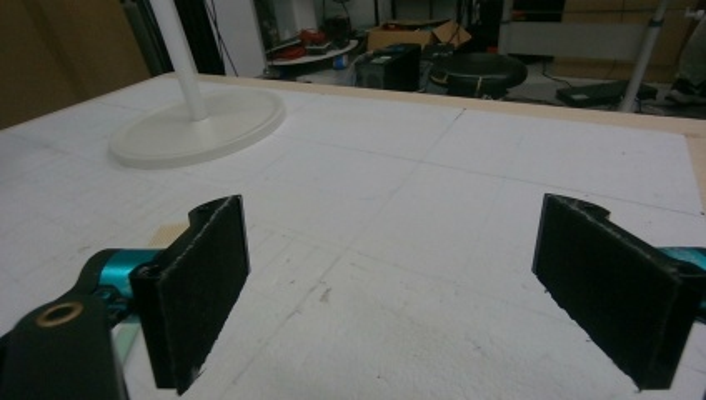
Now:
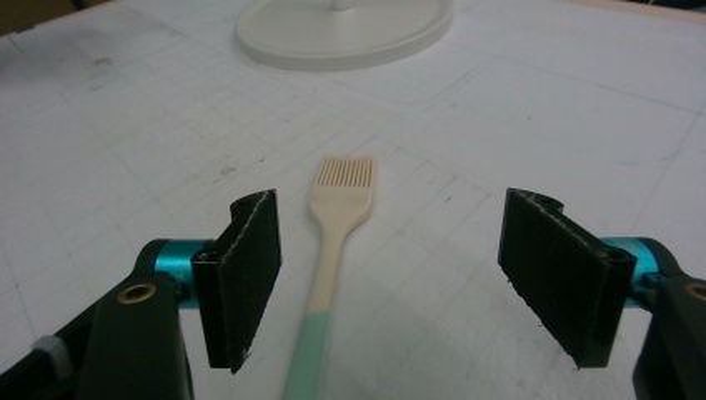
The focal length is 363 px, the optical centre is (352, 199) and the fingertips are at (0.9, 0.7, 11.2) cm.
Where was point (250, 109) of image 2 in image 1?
[112, 202]
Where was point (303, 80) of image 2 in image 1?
[160, 175]
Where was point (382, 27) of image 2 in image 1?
[227, 129]
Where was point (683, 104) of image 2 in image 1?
[412, 156]
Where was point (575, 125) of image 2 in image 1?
[342, 180]
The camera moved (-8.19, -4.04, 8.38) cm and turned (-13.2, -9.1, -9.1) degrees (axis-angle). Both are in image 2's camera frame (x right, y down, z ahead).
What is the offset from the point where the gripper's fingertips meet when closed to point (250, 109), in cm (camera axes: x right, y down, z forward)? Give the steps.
Match in image 1: (112, 202)
Lens distortion: small
With the camera's turn undone = (112, 202) rotated by (13.2, 9.1, 9.1) degrees = (190, 88)
Disparity in x = 190 - 250 = -60 px
Pixels from centre = 190 - 352 = -162 px
Depth = (focal length × move right - pixels from centre × move ahead) / disparity = (363 × (-8.19) - (-162) × 8.38) / (-60) = (-2972.97 - (-1357.56)) / (-60) = -1615.41 / (-60) = 26.9 cm
Right of the camera = (x - centre x) × depth / focal length = (250 - 352) × 26.9 / 363 = -7.6 cm
Down from the camera = (y - centre y) × depth / focal length = (109 - 199) × 26.9 / 363 = -6.7 cm
Offset = (right, down, depth) - fingertips = (-7.6, -6.7, 26.9) - (0.9, 0.7, 11.2) = (-8.5, -7.4, 15.7) cm
Between the fingers? no
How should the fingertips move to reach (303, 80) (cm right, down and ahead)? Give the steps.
Match in image 1: (160, 175)
Lens distortion: small
With the camera's turn undone = (160, 175) rotated by (13.2, 9.1, 9.1) degrees = (234, 67)
Disparity in x = 234 - 303 = -69 px
Pixels from centre = 234 - 352 = -118 px
Depth = (focal length × move right - pixels from centre × move ahead) / disparity = (363 × (-8.19) - (-118) × 8.38) / (-69) = (-2972.97 - (-988.84)) / (-69) = -1984.13 / (-69) = 28.8 cm
Right of the camera = (x - centre x) × depth / focal length = (303 - 352) × 28.8 / 363 = -3.9 cm
Down from the camera = (y - centre y) × depth / focal length = (80 - 199) × 28.8 / 363 = -9.4 cm
Offset = (right, down, depth) - fingertips = (-3.9, -9.4, 28.8) - (0.9, 0.7, 11.2) = (-4.8, -10.1, 17.6) cm
Between the fingers? no
